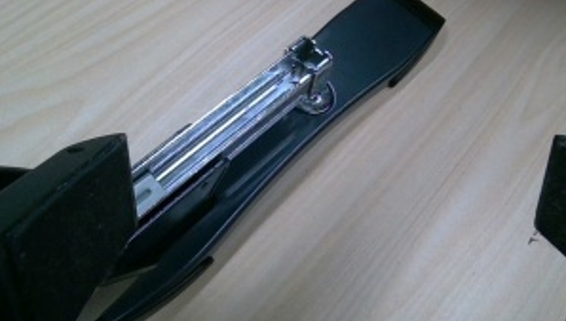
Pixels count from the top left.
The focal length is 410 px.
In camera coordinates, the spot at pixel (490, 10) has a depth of 0.255 m.
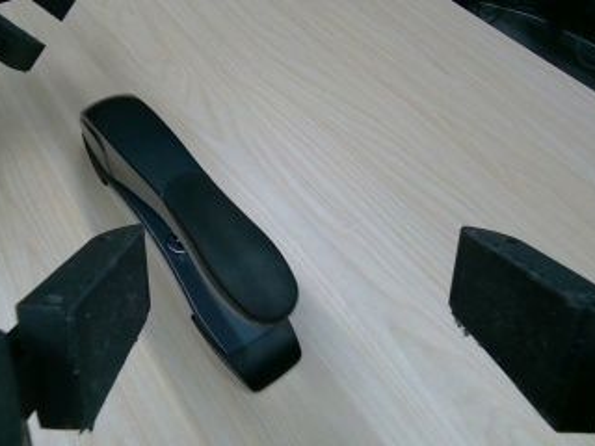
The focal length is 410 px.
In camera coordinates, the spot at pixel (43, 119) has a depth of 0.333 m.
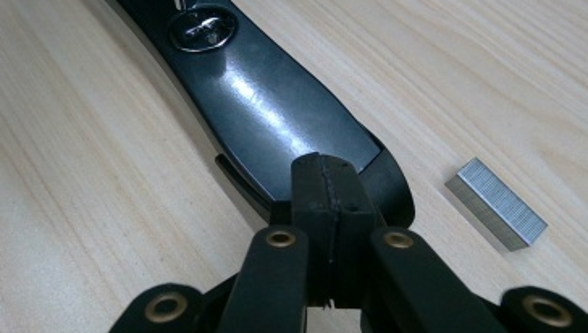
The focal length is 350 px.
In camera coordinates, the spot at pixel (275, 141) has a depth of 0.122 m.
